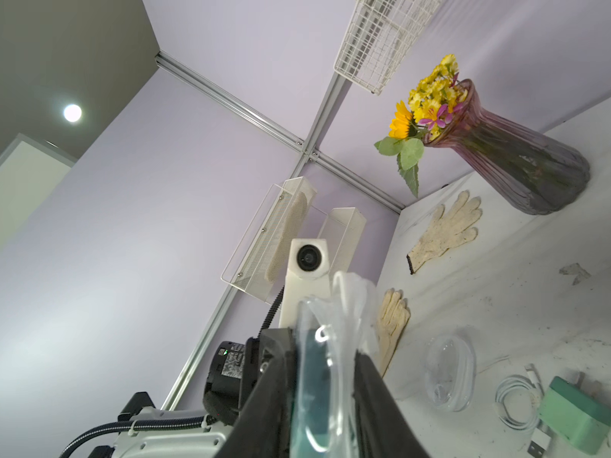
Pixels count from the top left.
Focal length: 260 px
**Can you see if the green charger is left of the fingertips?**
No.

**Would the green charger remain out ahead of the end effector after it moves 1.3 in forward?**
Yes.

